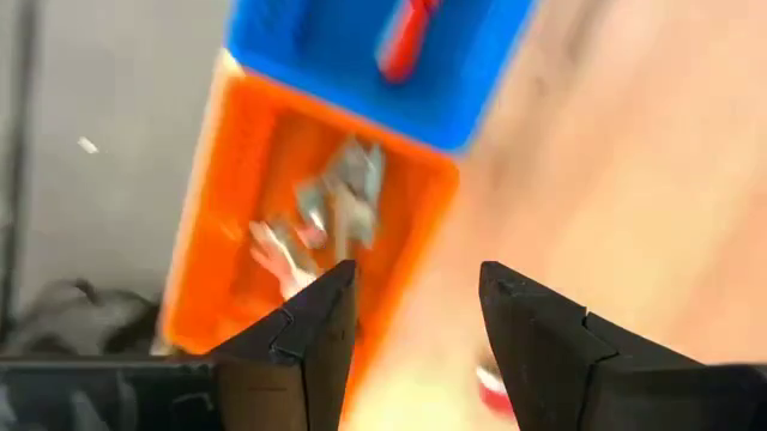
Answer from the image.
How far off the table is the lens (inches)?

8.3

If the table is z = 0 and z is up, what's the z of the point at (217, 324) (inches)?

1.5

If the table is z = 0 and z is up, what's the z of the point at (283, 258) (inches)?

0.7

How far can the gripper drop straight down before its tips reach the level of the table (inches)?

4.3

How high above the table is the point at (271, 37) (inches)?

1.9

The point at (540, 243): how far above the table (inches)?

0.0

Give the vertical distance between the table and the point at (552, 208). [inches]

0.0

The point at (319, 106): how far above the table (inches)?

2.2

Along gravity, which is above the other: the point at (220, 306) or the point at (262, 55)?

point at (262, 55)

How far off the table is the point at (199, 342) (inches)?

2.1

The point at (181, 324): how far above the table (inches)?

2.2

